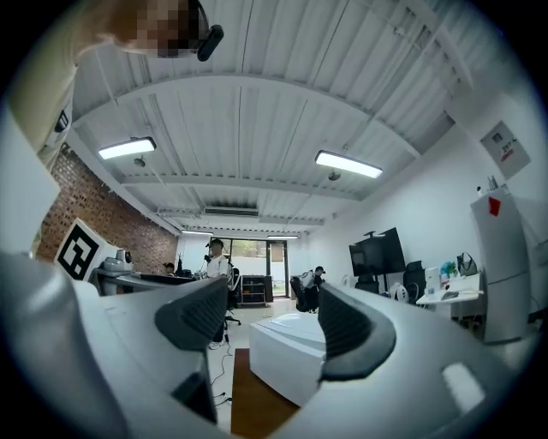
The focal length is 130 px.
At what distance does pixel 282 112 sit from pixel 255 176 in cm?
146.0

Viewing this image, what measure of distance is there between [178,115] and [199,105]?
420 millimetres

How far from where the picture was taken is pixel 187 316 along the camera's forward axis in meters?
0.047

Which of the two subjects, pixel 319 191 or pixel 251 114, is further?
pixel 319 191

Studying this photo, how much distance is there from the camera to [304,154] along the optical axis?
2.274 m

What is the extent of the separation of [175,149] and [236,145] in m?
1.275

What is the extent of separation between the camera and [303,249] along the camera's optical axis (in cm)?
509.6

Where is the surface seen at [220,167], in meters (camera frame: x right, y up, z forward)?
(-1.135, 1.044, 2.530)

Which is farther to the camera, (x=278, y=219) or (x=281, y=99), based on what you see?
(x=278, y=219)

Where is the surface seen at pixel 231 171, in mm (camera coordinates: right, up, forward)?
(-922, 977, 2652)

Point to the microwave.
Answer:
(294,353)

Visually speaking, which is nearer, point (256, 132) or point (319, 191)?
point (256, 132)

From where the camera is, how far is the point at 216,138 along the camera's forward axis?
1.918 m

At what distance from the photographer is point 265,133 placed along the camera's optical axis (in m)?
1.897

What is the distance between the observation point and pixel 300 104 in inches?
57.60

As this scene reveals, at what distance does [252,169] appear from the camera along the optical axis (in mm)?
2610

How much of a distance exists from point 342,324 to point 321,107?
2270 mm

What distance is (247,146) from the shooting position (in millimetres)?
2110
